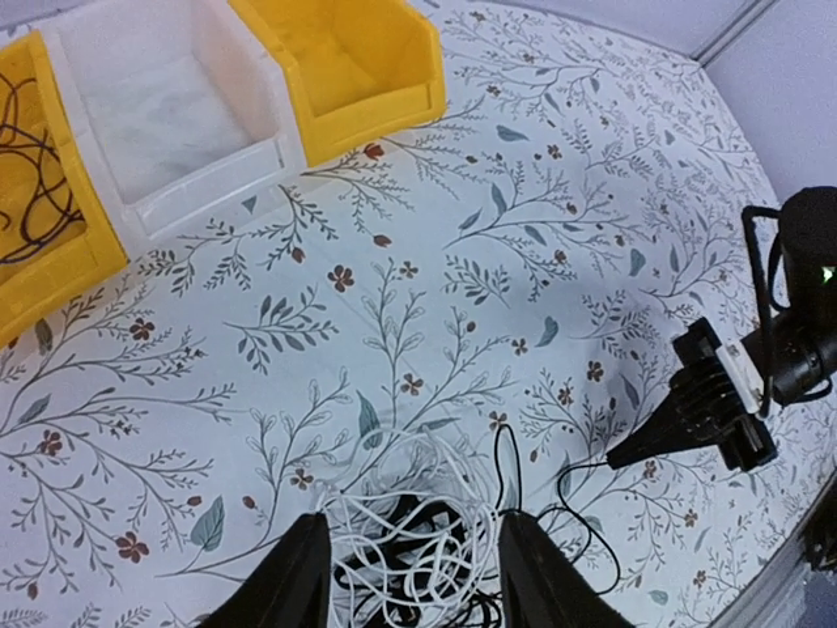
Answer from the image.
Is the yellow open-fronted bin seen at [59, 234] beyond where the jaws end up after a 80 mm advance along their pointing direction? Write 1 for yes and 0 for no.
1
How far should the fingers shift up or down, in the wrist frame, to be in line with the yellow plastic open-topped bin seen at [358, 59]?
132 mm up
What's the sideways correction so the jaws line up with the yellow plastic open-topped bin seen at [358, 59]?
48 mm left
